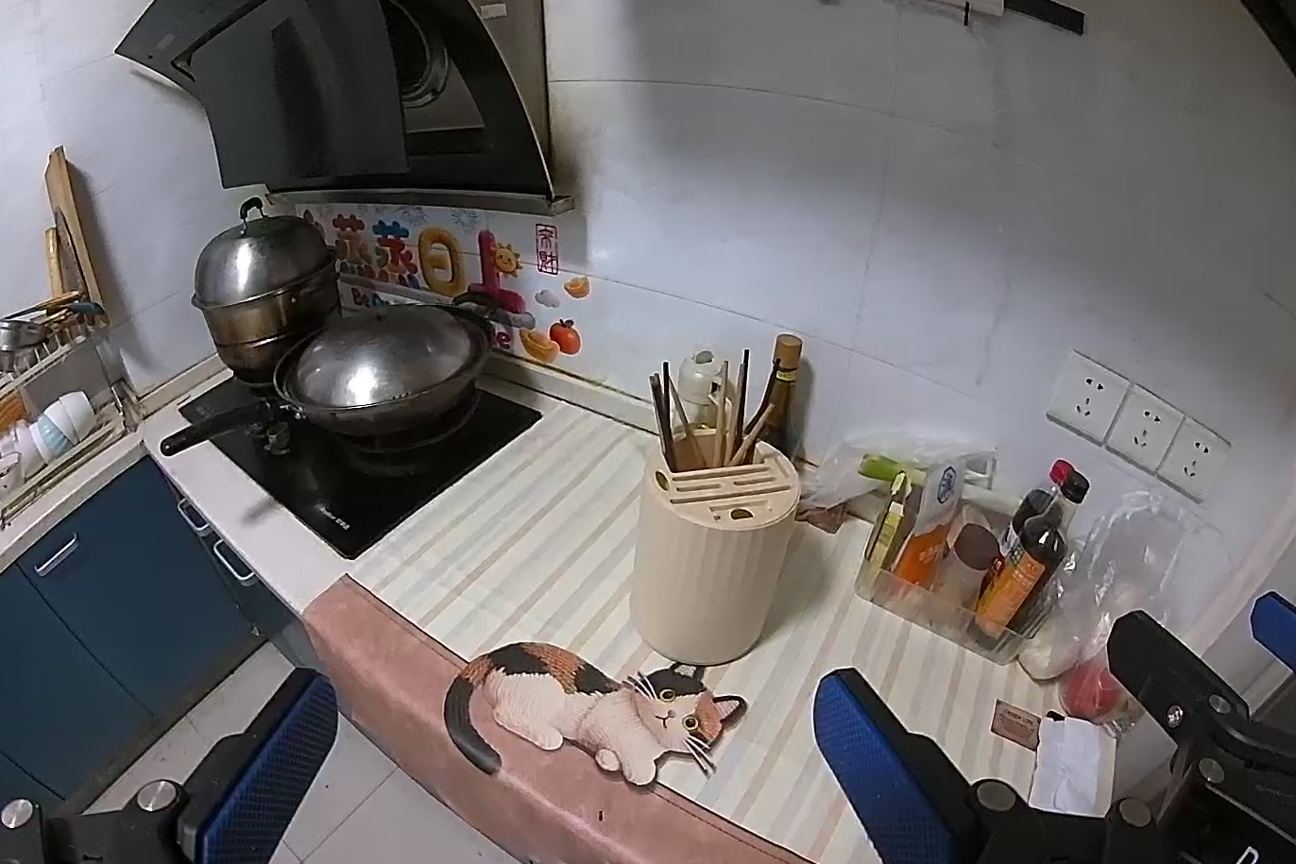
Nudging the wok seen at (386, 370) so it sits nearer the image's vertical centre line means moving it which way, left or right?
Right
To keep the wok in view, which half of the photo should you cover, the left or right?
Right
